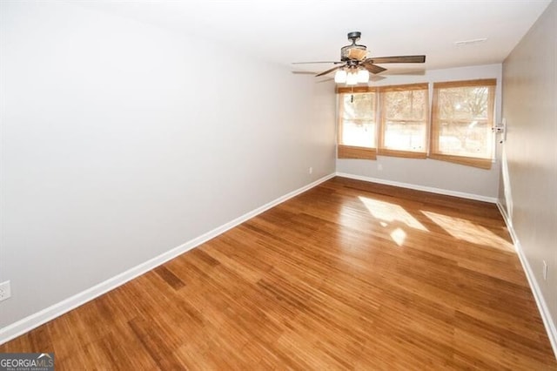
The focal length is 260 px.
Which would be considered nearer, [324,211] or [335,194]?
[324,211]

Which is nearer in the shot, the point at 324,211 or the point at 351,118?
the point at 324,211

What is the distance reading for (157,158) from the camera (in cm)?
259

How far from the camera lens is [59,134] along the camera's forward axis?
1935mm

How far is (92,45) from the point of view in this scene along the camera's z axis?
203 centimetres

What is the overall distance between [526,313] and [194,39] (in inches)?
152

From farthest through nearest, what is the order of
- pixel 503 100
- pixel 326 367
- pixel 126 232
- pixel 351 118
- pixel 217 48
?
pixel 351 118 > pixel 503 100 > pixel 217 48 > pixel 126 232 > pixel 326 367

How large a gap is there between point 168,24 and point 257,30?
817 mm

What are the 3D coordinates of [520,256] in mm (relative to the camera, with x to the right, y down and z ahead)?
(2594, 762, 2762)

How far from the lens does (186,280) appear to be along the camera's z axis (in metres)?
2.47

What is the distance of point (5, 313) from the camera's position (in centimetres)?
183

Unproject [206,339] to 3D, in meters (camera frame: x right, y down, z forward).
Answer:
(-0.52, 1.10, 1.85)

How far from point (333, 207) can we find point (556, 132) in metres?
2.79

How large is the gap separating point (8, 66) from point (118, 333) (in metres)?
1.96

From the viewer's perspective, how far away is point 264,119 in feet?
12.6

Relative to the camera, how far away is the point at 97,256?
2275mm

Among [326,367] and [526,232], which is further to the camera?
[526,232]

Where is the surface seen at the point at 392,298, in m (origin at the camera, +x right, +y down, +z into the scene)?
(0.99, 0.98, 2.23)

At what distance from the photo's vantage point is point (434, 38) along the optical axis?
8.91ft

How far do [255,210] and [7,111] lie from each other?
2843mm

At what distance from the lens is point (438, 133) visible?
4.73 meters

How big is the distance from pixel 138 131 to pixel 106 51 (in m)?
0.67

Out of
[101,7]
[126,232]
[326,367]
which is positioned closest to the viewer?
[326,367]
